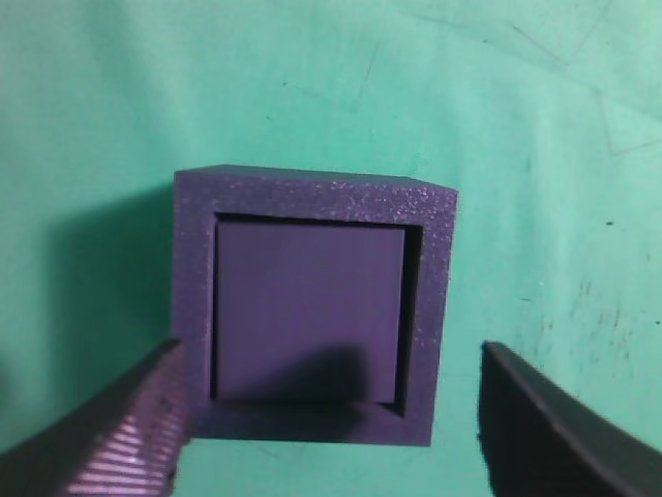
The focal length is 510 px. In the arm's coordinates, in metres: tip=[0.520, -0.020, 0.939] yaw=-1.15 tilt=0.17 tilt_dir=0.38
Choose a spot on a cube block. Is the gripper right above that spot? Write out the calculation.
Cube block: pixel (306, 311)
Going straight down, the gripper lands at: (325, 286)
Gap right in the picture ≈ -0.006 m
Gap up in the picture ≈ -0.007 m
Picture right, in the arm's axes = (cos(yaw), sin(yaw)) = (cos(-1.15), sin(-1.15)) = (0.408, -0.913)
Picture up, in the arm's axes = (-sin(yaw), cos(yaw)) = (0.913, 0.408)
Move = gap right * picture right + gap up * picture up = -0.006 * (0.408, -0.913) + (-0.007) * (0.913, 0.408) = (-0.009, 0.003) m
Target = tip + move = (0.520, -0.020) + (-0.009, 0.003) = (0.511, -0.017) m
Length of the move = sqrt((-0.009)^2 + 0.003^2) = 0.009 m
Lined up (within 0.02 m)? 0.009 < 0.02, so yes
